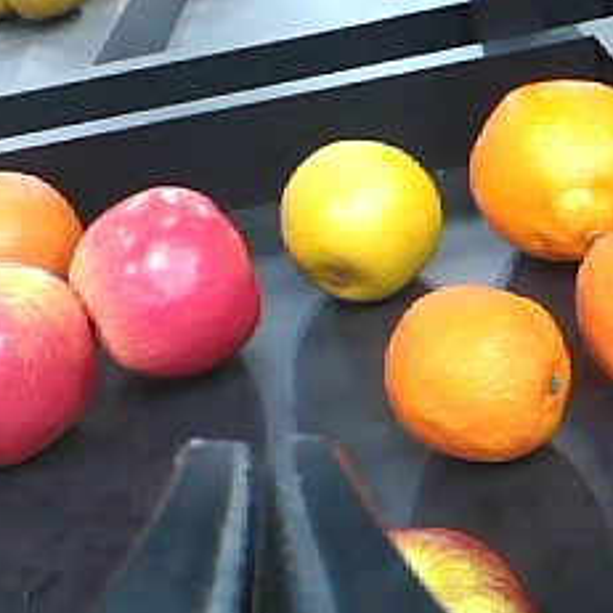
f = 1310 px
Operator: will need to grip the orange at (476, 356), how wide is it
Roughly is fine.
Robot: 73 mm
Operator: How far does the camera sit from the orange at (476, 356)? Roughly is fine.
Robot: 517 mm
